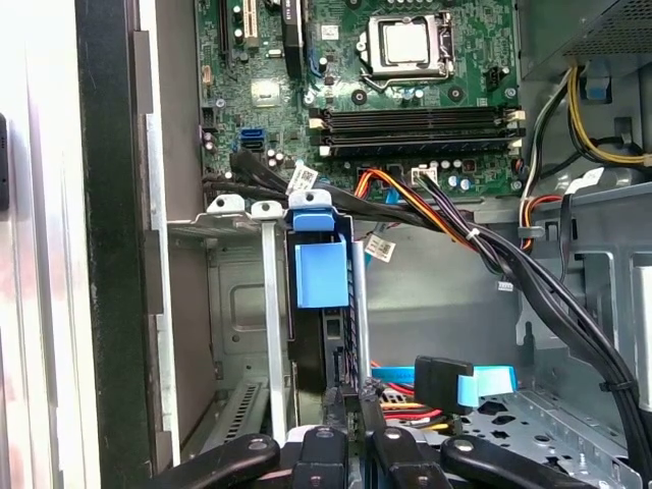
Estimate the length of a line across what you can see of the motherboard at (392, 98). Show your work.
Actual size: about 24.4 cm
Endpoints: (200, 98), (518, 98)
Size in pixels = 518 - 200 = 318 px
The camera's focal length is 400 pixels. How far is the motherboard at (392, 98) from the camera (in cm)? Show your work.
Depth = focal length * actual size / size in pixels = 400 * 24.4 / 318 = 30.7 cm
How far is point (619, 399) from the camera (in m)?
0.194
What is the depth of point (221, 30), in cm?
29.8
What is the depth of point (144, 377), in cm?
14.4
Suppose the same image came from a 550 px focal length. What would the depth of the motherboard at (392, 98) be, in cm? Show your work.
Depth = focal length * actual size / size in pixels = 550 * 24.4 / 318 = 42.2 cm
